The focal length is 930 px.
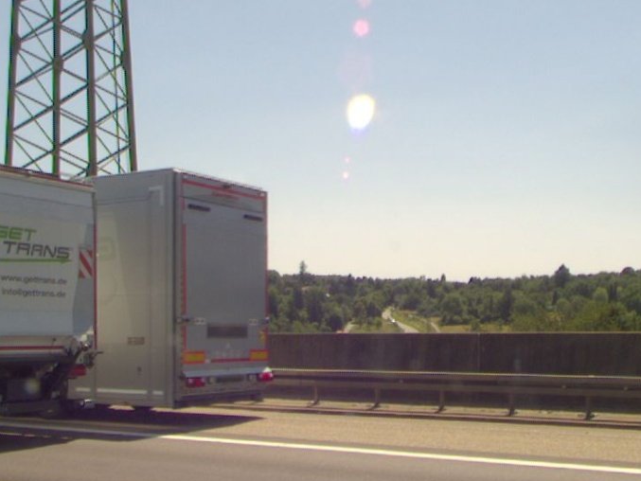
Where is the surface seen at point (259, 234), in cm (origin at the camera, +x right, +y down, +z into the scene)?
(-104, -10, 1611)

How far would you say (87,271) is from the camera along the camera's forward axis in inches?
534

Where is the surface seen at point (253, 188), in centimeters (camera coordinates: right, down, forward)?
(-113, -81, 1574)

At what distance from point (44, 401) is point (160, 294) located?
2918 millimetres

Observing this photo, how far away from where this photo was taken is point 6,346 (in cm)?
1222

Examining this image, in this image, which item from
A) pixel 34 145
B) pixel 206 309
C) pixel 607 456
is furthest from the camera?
pixel 34 145

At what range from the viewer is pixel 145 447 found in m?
12.2

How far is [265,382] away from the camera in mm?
15882

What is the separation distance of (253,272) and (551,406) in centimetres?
579

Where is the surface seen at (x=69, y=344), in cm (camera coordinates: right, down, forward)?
(-359, 142, 1319)

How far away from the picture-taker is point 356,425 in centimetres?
1515

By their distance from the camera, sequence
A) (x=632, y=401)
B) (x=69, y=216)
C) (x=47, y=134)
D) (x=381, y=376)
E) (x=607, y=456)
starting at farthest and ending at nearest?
(x=47, y=134)
(x=381, y=376)
(x=632, y=401)
(x=69, y=216)
(x=607, y=456)

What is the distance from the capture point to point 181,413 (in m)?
17.4

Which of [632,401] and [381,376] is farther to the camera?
[381,376]

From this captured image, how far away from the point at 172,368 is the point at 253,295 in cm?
188

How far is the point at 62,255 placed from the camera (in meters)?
13.1

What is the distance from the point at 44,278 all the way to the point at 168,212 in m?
4.16

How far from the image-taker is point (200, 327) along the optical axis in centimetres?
1425

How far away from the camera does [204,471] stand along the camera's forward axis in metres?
9.89

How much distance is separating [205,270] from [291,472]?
5393 mm

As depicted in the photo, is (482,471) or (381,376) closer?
(482,471)

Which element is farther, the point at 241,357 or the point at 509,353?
the point at 509,353

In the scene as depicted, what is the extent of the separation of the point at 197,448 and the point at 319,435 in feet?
7.31
